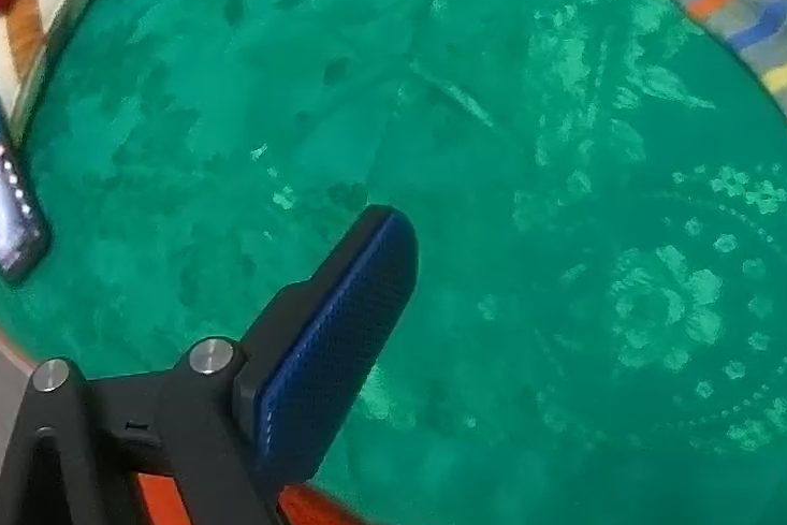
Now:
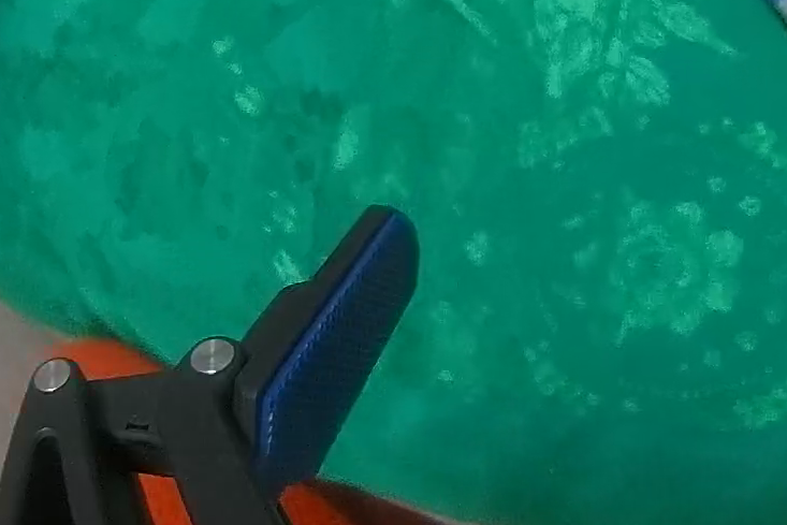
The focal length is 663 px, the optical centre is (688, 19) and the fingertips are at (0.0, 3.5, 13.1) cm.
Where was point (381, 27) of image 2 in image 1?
[392, 121]
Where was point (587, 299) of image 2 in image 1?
[585, 344]
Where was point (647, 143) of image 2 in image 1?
[629, 197]
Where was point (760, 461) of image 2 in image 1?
[760, 483]
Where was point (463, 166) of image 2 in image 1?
[470, 237]
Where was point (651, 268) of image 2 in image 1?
[640, 311]
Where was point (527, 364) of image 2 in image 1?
[538, 407]
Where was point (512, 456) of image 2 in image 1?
[534, 494]
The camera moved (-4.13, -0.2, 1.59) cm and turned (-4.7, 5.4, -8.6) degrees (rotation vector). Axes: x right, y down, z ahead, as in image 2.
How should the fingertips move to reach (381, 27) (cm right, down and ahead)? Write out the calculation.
In image 1: (392, 121)
Lens distortion: too large to triangulate
Depth by eye ≈ 27.9 cm
Right of the camera ≈ -14.0 cm
Down from the camera ≈ 0.3 cm
Offset = (right, down, depth) − fingertips = (-14.0, 0.3, 27.9) − (0.0, 3.5, 13.1) = (-14.0, -3.2, 14.8) cm
Between the fingers? no
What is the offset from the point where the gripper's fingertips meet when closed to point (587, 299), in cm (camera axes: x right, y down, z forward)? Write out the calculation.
In image 1: (585, 344)
Lens distortion: too large to triangulate
Depth by eye ≈ 21.2 cm
Right of the camera ≈ -3.5 cm
Down from the camera ≈ 9.6 cm
Offset = (right, down, depth) − fingertips = (-3.5, 9.6, 21.2) − (0.0, 3.5, 13.1) = (-3.5, 6.1, 8.1) cm
Between the fingers? no
